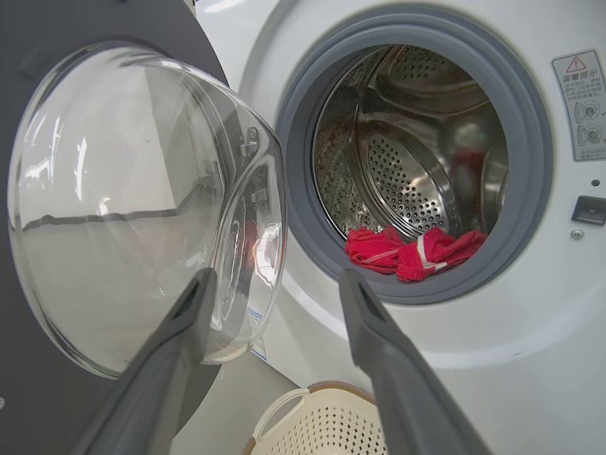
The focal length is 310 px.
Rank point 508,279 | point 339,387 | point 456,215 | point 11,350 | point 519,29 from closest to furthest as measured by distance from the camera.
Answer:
point 11,350 → point 519,29 → point 508,279 → point 339,387 → point 456,215

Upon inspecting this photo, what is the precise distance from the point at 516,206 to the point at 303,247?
27.7 centimetres

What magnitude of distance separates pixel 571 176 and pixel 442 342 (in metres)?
0.22

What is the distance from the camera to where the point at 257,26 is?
0.38m

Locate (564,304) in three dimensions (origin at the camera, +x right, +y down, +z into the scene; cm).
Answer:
(22.9, 6.8, 28.8)

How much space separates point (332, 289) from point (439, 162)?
0.37 metres

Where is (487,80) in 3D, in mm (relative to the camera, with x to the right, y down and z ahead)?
(153, -122, 269)

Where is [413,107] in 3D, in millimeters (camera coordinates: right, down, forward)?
(217, -238, 636)

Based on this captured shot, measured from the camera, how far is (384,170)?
724 mm

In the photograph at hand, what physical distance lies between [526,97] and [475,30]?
69mm

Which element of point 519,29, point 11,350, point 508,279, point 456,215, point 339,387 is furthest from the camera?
point 456,215

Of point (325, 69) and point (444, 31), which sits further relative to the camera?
point (325, 69)

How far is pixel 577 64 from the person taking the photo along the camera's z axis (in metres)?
0.23

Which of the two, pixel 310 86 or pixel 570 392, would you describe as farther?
pixel 310 86

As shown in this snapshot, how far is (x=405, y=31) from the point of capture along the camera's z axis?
0.955ft

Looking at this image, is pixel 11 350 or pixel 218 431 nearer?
pixel 11 350

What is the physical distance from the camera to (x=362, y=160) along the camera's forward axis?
0.74m

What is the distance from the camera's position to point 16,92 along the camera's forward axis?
0.15m

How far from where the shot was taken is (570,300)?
0.931ft

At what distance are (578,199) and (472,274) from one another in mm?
111

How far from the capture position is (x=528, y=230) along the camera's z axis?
0.952ft

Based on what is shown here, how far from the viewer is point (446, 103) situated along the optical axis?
0.60 m

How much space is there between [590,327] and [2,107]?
443 millimetres
